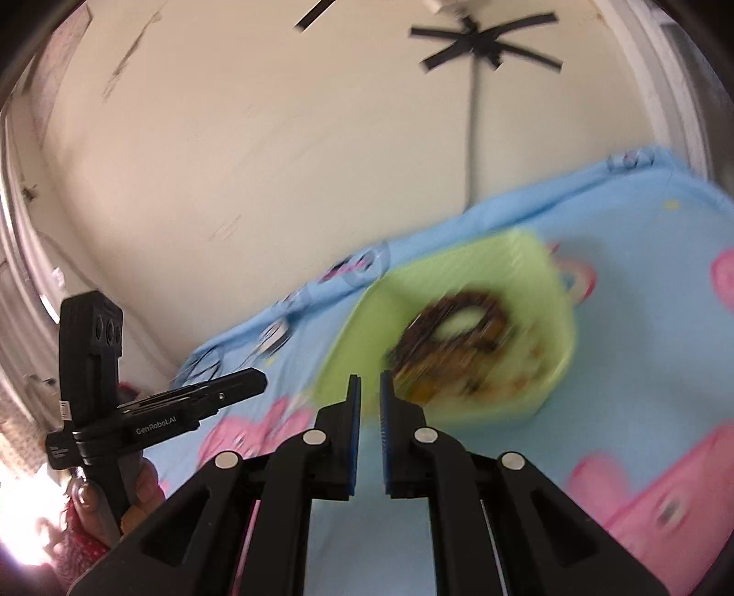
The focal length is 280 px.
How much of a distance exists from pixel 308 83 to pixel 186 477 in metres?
0.576

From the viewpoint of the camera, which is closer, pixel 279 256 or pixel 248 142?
pixel 248 142

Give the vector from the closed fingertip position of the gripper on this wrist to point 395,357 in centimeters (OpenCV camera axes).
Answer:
(2.2, 0.2, 11.4)

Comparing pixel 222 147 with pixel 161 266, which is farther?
pixel 161 266

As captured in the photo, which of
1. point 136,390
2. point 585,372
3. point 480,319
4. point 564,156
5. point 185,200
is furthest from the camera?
point 136,390

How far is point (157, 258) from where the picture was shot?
512 millimetres

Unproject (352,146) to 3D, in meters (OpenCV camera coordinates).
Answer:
(-0.023, -0.227, 0.336)

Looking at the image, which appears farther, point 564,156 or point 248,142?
point 248,142

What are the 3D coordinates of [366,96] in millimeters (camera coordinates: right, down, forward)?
(-4, -283, 289)

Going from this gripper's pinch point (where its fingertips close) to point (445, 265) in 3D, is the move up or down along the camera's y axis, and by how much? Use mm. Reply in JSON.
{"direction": "up", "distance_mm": 82}

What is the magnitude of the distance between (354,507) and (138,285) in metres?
0.778

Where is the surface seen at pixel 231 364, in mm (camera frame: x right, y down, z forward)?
(-273, 102, 505)

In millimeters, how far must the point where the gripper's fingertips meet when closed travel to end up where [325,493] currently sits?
66

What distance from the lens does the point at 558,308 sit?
0.431 ft

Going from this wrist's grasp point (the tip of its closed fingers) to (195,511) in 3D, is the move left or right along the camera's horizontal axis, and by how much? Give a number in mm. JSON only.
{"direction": "left", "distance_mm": 45}

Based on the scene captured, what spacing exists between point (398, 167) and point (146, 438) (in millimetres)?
391

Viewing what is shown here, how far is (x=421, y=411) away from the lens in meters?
0.094

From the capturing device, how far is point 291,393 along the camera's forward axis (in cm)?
31.5

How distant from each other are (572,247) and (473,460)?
0.859ft

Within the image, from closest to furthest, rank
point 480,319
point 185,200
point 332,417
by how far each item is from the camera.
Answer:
point 332,417
point 480,319
point 185,200

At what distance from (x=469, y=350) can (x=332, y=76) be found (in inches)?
14.67

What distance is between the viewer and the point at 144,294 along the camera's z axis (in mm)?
591

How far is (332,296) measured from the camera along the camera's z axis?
433mm

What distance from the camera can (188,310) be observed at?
1.931 ft

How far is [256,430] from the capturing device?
0.295 metres

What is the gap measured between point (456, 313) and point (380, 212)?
0.691 ft

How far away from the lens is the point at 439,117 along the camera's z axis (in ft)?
0.956
